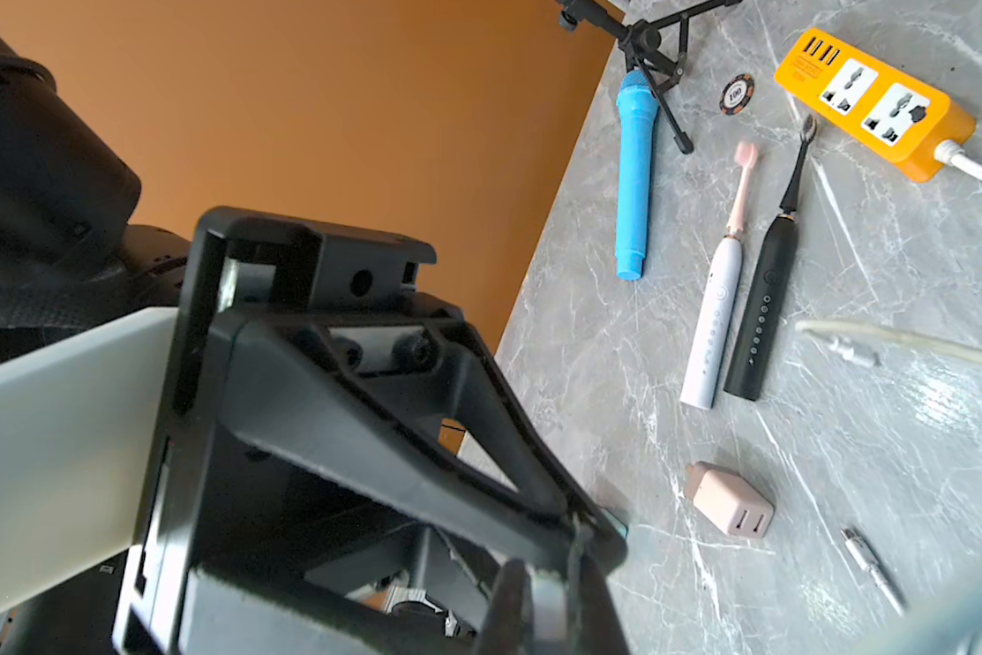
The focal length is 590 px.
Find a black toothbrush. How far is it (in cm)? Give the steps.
Pixel: (772, 273)
Edge pixels: (740, 396), (811, 115)
Size in pixels = sqrt((811 - 740)^2 + (396 - 115)^2) = 290 px
Real size ≈ 22.0 cm
Distance from the camera = focal length * real size / size in pixels = 590 * 22.0 / 290 = 44.8 cm
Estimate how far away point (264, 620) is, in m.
0.116
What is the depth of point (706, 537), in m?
0.450
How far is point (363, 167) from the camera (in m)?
0.763
